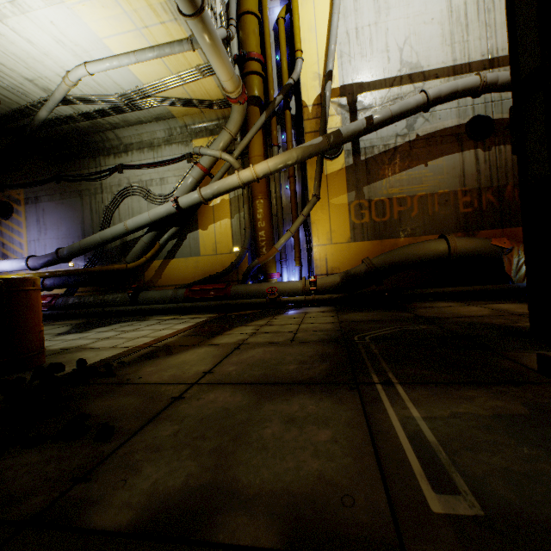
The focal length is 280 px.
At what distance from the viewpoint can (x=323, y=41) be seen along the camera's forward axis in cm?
971

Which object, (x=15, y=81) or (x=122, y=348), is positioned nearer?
(x=122, y=348)

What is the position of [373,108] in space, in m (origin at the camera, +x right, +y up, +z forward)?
(3.34, 5.70, 9.43)

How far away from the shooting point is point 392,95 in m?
9.32

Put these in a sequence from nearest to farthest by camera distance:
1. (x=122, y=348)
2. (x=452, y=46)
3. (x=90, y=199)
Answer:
1. (x=122, y=348)
2. (x=452, y=46)
3. (x=90, y=199)

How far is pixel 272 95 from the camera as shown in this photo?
1011 cm

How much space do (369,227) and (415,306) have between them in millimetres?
3649

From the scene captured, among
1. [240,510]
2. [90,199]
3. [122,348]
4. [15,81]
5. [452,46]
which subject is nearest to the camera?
[240,510]

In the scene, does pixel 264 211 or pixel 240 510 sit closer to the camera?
pixel 240 510

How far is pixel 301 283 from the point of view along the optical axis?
8750 millimetres

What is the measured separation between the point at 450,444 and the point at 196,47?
914 cm

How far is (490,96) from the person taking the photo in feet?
28.8

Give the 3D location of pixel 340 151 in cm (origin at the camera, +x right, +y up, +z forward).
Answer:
(226, 432, 956)

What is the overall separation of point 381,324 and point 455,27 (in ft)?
34.7

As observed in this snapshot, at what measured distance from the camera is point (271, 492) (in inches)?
48.8

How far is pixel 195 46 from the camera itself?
6953 millimetres

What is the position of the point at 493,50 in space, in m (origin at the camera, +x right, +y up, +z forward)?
(6.94, 7.16, 8.77)

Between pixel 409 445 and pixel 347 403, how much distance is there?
22.2 inches

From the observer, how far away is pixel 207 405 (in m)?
2.14

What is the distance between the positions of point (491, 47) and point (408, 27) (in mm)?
2676

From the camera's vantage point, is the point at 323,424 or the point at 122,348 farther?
the point at 122,348

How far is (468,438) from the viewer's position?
1513 millimetres

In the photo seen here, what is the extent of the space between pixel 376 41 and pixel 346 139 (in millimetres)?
4062
